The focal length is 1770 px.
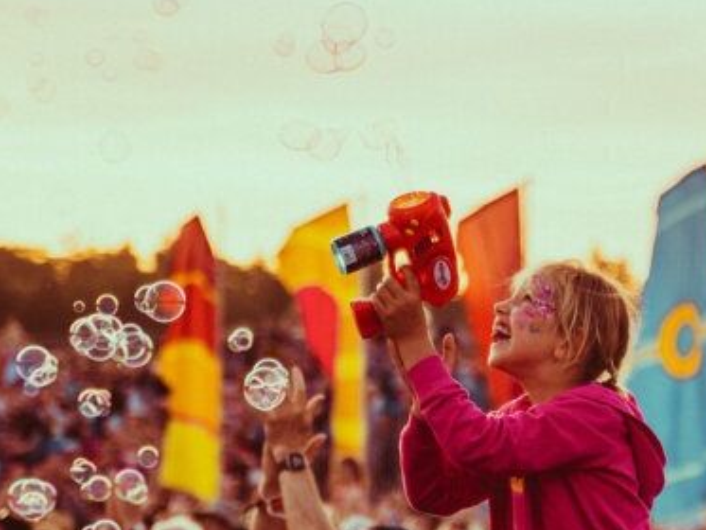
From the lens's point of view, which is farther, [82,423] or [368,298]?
[82,423]

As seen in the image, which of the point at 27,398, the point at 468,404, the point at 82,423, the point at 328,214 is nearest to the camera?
the point at 468,404

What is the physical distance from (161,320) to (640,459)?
436 cm

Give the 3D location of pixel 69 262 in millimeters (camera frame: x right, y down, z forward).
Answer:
(-2484, -22, 15950)

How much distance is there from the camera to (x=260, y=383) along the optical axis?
561 centimetres

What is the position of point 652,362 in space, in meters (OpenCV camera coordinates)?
(2.17, 0.71, 12.72)

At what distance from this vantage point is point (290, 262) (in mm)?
15337

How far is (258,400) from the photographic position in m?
5.60

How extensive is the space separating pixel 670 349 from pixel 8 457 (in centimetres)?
1400

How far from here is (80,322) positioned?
8154mm

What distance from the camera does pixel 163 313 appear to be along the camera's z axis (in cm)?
795

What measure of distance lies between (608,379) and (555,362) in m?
0.15

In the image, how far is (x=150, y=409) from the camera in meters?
23.9

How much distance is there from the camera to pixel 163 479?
1455 centimetres

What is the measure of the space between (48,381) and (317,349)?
8183 millimetres

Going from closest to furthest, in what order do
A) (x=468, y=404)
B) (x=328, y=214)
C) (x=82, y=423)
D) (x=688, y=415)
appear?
1. (x=468, y=404)
2. (x=688, y=415)
3. (x=328, y=214)
4. (x=82, y=423)

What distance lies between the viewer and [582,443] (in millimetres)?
3720

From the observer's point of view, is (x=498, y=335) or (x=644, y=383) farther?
(x=644, y=383)

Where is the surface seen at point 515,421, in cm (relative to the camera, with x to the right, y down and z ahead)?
(34, 33, 370)

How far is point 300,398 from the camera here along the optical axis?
5002mm

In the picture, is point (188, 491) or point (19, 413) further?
point (19, 413)

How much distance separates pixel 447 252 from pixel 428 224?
8 centimetres

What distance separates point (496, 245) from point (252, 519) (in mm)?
7593
